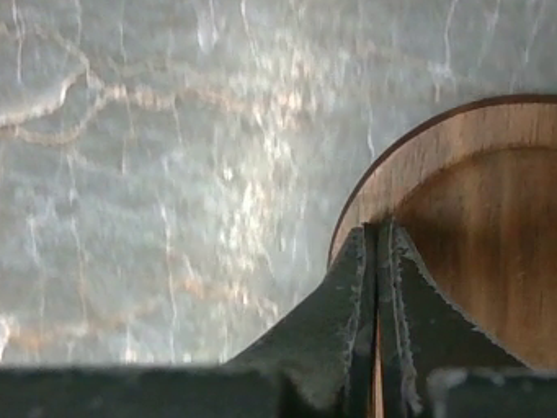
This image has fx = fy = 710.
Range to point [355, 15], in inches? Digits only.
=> 6.0
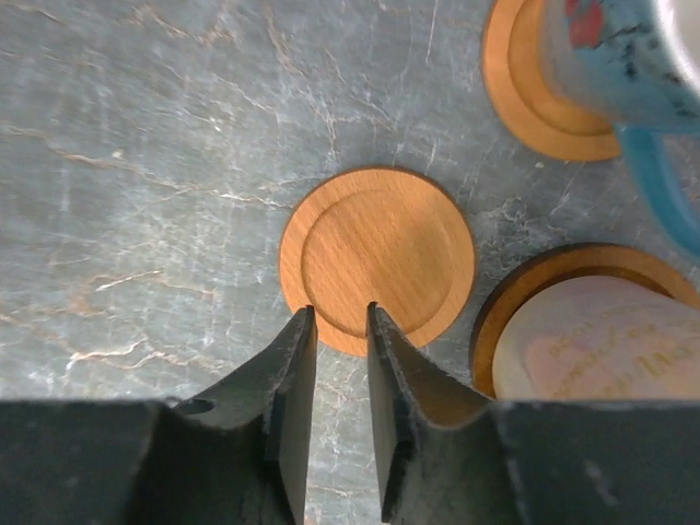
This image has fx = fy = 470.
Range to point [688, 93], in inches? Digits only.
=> 4.0
